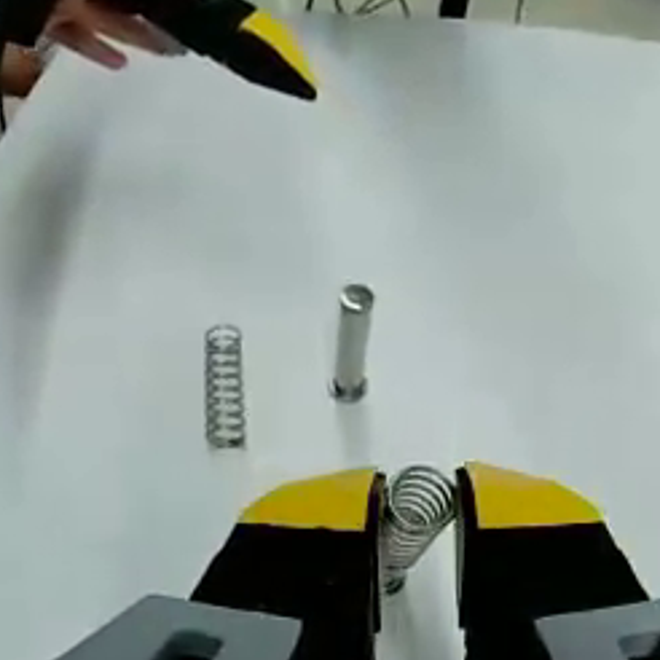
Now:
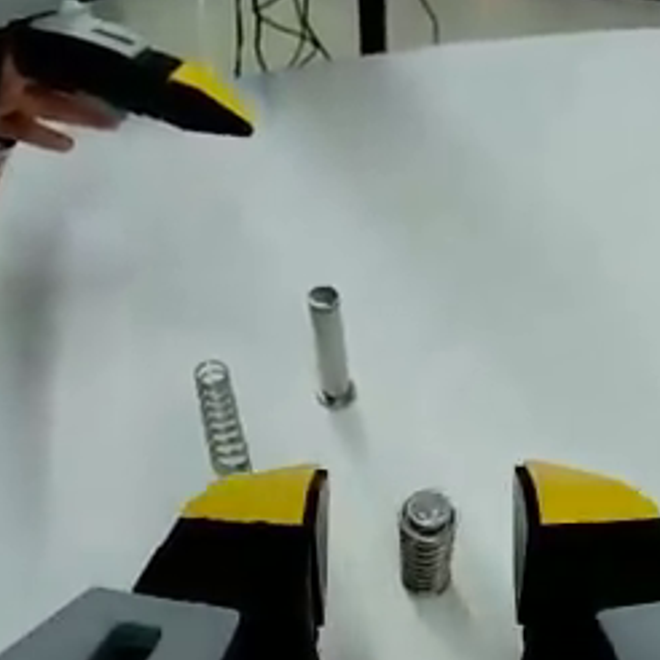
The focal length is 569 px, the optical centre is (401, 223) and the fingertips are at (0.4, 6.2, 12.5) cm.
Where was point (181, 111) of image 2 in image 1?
[246, 61]
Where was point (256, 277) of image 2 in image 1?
[288, 238]
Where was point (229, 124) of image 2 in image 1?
[293, 85]
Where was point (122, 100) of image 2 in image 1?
[185, 37]
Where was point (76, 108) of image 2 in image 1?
[136, 30]
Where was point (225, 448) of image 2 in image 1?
[224, 420]
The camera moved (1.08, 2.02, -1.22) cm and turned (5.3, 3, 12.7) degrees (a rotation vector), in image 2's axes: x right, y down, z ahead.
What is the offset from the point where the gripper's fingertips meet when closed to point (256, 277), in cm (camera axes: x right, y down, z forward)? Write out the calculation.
In image 1: (288, 238)
Lens distortion: small
Corrected for the turn = (288, 238) rotated by (-5.3, -3, -12.7) degrees = (268, 319)
Disparity in y = 319 - 277 = 42 px
Pixels from centre = 319 - 223 = 96 px
Depth = (focal length * move down - pixels from centre * move ahead) / disparity = (569 * 2.02 - 96 * (-1.22)) / 42 = (1149.38 - (-117.12)) / 42 = 1266.5 / 42 = 30.2 cm
Right of the camera ~ -7.9 cm
Down from the camera ~ 3.0 cm
Offset = (right, down, depth) - fingertips = (-7.9, 3.0, 30.2) - (0.4, 6.2, 12.5) = (-8.3, -3.2, 17.7) cm
Between the fingers? no
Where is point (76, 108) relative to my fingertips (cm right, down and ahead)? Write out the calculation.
In image 1: (136, 30)
Lens distortion: significant, but it mostly cancels in the depth
Corrected for the turn = (136, 30) rotated by (-5.3, -3, -12.7) degrees = (75, 148)
Disparity in y = 148 - 108 = 40 px
Pixels from centre = 148 - 223 = -75 px
Depth = (focal length * move down - pixels from centre * move ahead) / disparity = (569 * 2.02 - (-75) * (-1.22)) / 40 = (1149.38 - 91.5) / 40 = 1057.88 / 40 = 26.4 cm
Right of the camera ~ -17.3 cm
Down from the camera ~ -6.1 cm
Offset = (right, down, depth) - fingertips = (-17.3, -6.1, 26.4) - (0.4, 6.2, 12.5) = (-17.7, -12.3, 13.9) cm
Between the fingers? no
